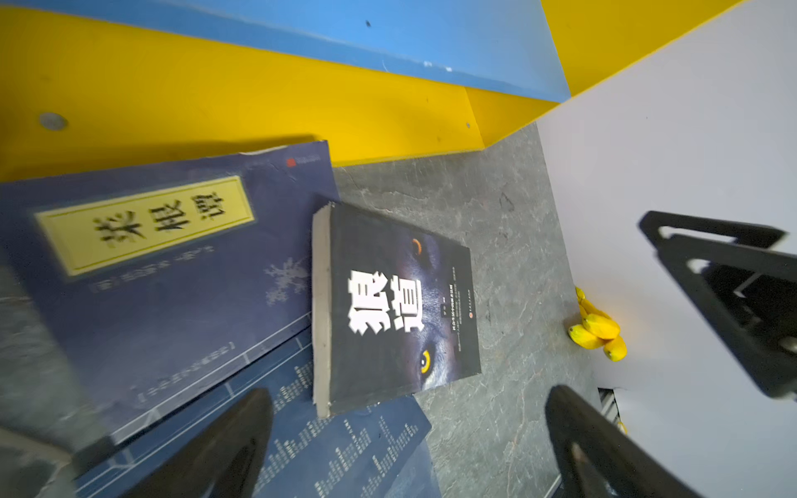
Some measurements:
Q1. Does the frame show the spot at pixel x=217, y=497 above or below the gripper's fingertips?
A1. below

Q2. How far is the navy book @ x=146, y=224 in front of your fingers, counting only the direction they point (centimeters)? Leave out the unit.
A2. 8.4

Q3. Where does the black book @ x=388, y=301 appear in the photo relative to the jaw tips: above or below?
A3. above

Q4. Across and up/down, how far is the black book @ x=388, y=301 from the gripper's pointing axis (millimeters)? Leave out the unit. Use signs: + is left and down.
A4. (11, 67)

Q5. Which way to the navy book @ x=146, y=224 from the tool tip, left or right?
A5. left

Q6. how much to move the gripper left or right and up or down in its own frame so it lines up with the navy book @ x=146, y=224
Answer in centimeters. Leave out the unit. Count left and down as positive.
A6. (14.1, -2.8)

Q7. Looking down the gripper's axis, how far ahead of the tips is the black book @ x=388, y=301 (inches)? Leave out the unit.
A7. 5.6

